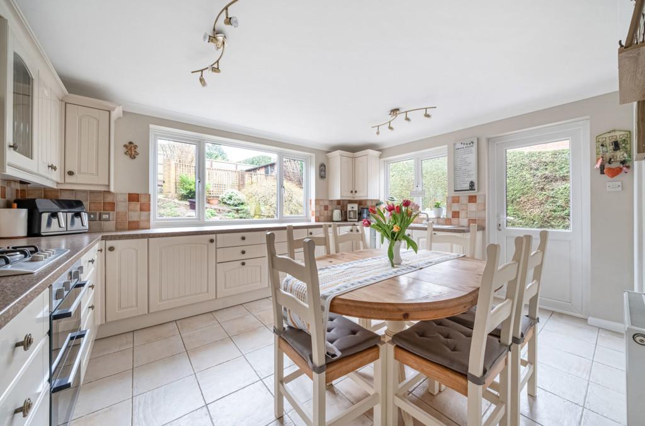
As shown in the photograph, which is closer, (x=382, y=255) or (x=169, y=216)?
(x=382, y=255)

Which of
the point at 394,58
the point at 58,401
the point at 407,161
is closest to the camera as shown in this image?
the point at 58,401

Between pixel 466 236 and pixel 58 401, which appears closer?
pixel 58 401

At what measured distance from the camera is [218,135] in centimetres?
329

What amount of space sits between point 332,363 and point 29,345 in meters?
1.00

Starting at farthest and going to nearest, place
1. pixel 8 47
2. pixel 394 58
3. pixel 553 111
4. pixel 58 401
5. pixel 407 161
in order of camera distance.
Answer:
pixel 407 161 > pixel 553 111 > pixel 394 58 > pixel 8 47 > pixel 58 401

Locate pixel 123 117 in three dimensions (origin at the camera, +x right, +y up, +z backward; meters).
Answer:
(-2.08, 1.00, -2.66)

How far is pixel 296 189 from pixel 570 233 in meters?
3.45

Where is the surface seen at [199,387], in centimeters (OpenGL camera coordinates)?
(-78, -111, -161)

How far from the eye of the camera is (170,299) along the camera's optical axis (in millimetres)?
2479

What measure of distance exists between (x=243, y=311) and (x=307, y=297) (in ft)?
6.70

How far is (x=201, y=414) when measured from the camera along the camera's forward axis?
1.40 metres

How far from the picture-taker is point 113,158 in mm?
2398

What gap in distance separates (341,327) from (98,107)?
2796mm

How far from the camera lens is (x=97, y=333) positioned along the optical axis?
2.19 meters

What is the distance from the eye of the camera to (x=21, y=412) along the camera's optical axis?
701 millimetres

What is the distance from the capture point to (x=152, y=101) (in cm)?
261

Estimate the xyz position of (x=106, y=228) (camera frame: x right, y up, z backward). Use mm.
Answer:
(-2204, -161, -2598)

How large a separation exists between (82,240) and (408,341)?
2.22 m

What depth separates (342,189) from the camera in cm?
428

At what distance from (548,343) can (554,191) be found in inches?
62.6

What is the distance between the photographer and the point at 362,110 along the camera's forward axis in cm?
290

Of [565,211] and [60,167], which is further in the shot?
[565,211]
